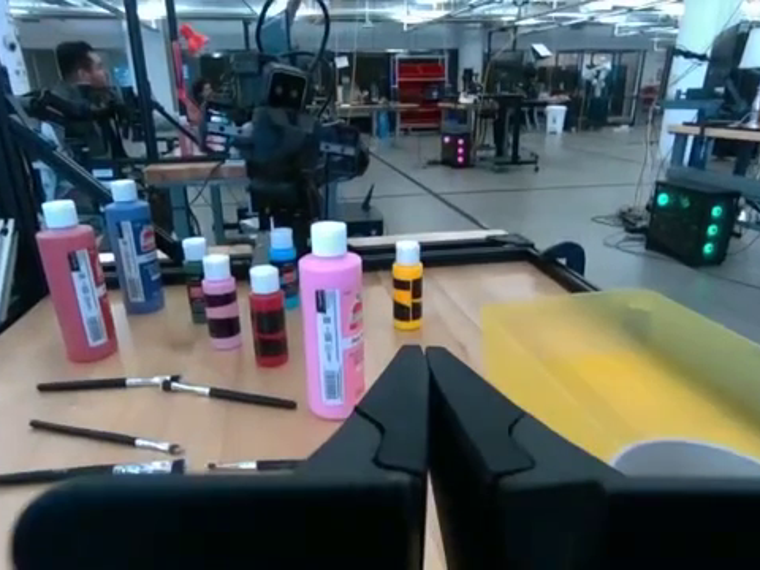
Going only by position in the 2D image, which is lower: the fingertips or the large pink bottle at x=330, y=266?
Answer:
In the 2D image, the fingertips appear lower than the large pink bottle at x=330, y=266.
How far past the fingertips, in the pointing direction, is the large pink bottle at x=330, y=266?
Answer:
I'd say 10.7 in.
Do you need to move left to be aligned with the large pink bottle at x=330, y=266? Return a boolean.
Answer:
True
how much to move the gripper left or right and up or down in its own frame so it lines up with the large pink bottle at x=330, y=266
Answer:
It's 1.9 in left and 2.8 in down.
